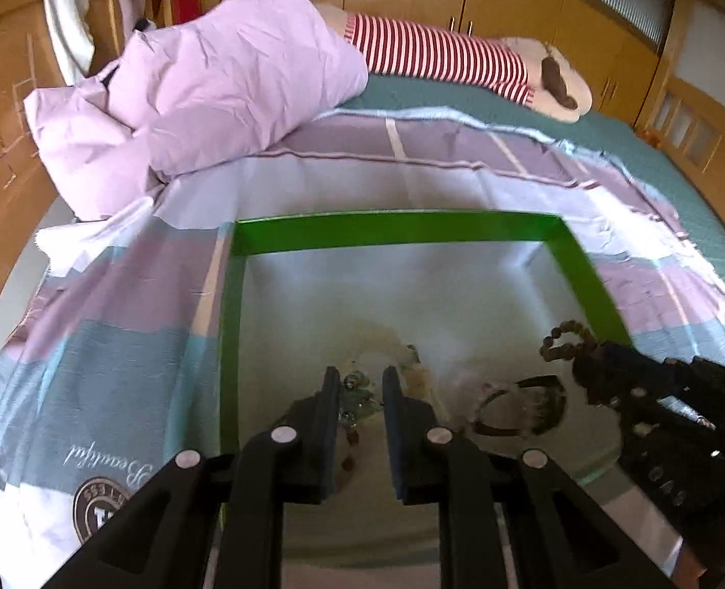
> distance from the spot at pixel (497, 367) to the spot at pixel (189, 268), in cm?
28.6 cm
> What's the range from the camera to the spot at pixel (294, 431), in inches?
3.0 in
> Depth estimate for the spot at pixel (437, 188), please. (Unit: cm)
36.7 cm
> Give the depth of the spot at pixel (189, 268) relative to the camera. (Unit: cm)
26.3 cm
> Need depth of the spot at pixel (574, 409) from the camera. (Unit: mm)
203 mm
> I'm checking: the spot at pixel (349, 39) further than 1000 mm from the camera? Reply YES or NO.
NO
